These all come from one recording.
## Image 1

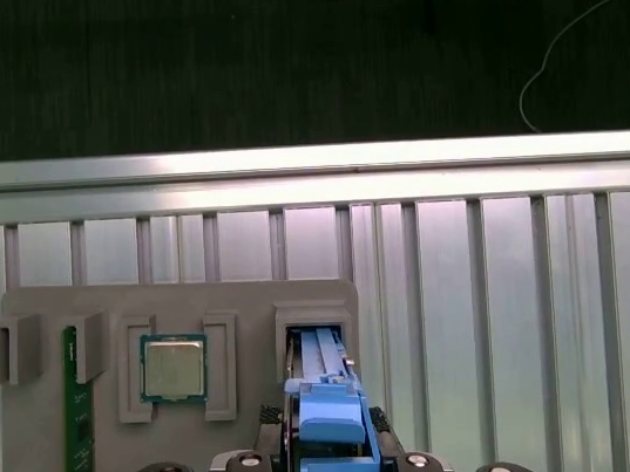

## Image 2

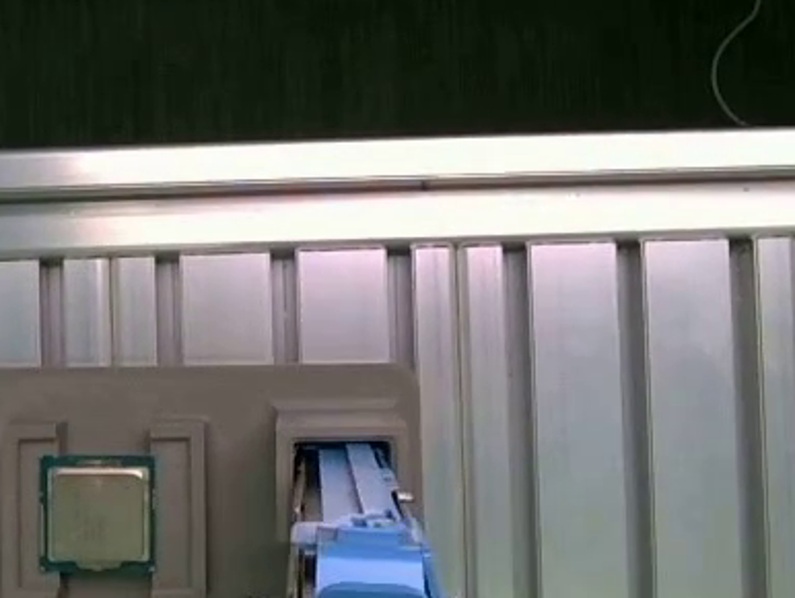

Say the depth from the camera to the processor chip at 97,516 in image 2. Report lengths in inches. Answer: ~10 in.
